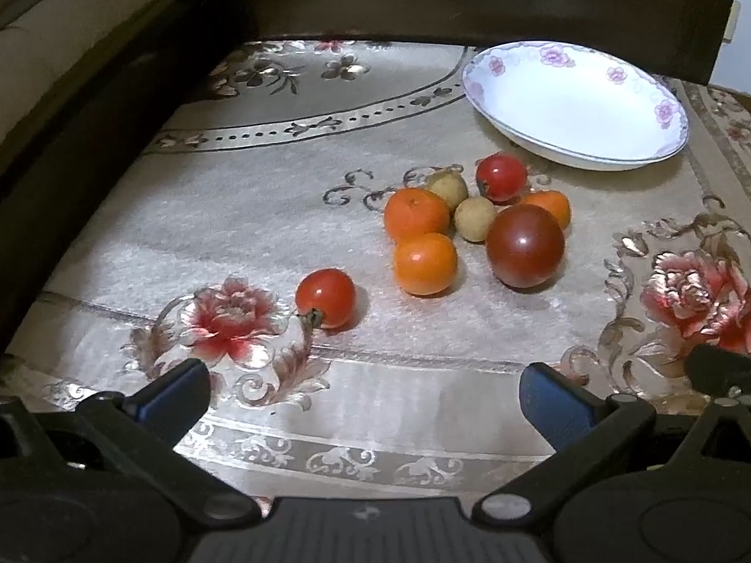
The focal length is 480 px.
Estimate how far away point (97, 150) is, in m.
0.288
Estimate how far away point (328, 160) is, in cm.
31.6
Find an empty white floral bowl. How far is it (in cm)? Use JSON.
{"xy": [575, 112], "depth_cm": 33.9}
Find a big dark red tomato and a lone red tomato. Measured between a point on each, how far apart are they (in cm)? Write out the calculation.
Big dark red tomato: at (524, 244), depth ≈ 21.8 cm
Lone red tomato: at (327, 297), depth ≈ 21.2 cm
Offset in the image plane ≈ 9.6 cm
Depth offset = 21.8 - 21.2 = 0.6 cm
Distance = √(offset in the image plane² + depth offset²) = √(9.6² + 0.6²) = 9.6 cm
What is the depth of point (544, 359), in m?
0.208
